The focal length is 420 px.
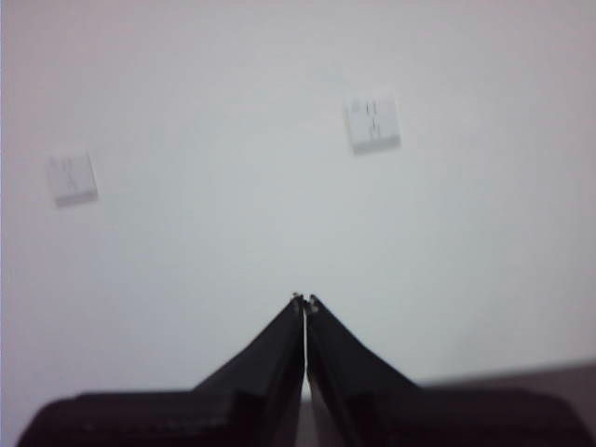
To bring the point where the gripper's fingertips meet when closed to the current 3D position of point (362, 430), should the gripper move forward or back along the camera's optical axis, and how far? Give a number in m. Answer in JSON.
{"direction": "back", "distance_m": 0.070}

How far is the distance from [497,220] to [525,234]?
55 millimetres

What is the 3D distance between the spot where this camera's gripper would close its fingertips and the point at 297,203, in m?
0.62

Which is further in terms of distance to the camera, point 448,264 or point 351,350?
point 448,264

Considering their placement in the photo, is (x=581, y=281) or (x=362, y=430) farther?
(x=581, y=281)

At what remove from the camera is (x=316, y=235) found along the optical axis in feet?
2.49

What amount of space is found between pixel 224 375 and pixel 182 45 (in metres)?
0.76

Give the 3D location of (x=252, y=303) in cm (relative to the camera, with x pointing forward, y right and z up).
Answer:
(77.3, -9.5, -14.5)

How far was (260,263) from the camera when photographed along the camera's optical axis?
76.6 centimetres

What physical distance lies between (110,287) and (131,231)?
112 mm

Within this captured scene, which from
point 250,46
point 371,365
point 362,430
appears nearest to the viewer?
point 362,430

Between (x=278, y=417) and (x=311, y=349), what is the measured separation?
24 millimetres

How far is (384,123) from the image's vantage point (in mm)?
736

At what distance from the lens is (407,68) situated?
0.73 meters

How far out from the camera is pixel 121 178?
2.473ft

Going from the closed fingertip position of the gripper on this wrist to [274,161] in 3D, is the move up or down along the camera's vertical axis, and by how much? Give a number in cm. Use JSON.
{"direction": "up", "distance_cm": 13.8}

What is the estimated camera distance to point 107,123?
0.74 metres

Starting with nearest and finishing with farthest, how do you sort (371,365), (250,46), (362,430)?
(362,430) < (371,365) < (250,46)

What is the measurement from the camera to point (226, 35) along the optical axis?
728 millimetres

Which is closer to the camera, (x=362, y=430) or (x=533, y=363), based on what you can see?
(x=362, y=430)

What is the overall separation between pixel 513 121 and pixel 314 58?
1.182 feet

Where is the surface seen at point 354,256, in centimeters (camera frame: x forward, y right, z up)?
(76.1, 8.9, -5.9)

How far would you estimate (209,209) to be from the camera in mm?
758

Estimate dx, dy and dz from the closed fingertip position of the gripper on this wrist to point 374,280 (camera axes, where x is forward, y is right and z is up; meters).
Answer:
(0.630, 0.126, -0.076)

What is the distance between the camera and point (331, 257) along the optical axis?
762 millimetres

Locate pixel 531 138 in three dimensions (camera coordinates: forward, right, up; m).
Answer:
(0.736, 0.391, 0.149)

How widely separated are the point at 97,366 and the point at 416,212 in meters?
0.65
